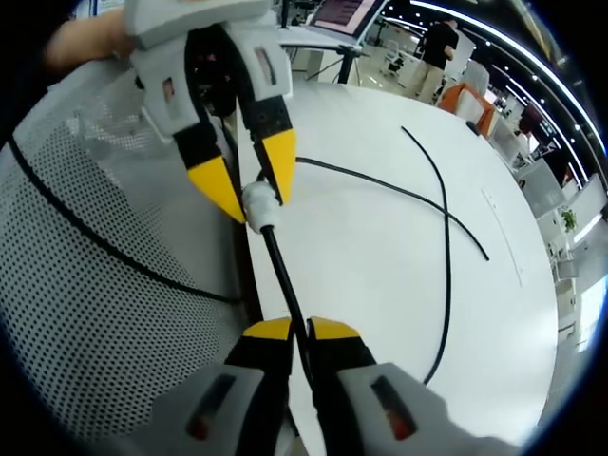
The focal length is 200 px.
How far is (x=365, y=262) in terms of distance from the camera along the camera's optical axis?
0.752 feet

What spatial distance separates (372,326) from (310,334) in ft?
0.435

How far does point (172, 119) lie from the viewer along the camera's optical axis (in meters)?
0.073

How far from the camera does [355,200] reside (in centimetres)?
27.1

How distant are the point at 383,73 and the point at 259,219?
5094mm

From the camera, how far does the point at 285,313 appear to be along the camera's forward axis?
18.9 centimetres

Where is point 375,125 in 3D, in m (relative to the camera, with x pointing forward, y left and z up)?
(0.389, -0.160, 0.236)

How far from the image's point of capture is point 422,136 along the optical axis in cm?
42.1

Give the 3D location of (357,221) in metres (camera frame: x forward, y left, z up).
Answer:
(0.254, -0.068, 0.011)

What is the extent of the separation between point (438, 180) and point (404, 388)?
0.411 meters

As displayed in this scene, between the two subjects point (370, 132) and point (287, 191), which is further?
point (370, 132)

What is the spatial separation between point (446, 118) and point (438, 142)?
36.1cm

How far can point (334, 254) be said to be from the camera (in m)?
0.228

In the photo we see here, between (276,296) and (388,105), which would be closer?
(276,296)

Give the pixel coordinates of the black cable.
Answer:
(277, 261)

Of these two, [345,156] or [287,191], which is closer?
[287,191]

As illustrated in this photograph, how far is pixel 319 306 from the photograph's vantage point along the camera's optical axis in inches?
7.79

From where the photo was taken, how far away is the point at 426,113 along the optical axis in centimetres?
53.4
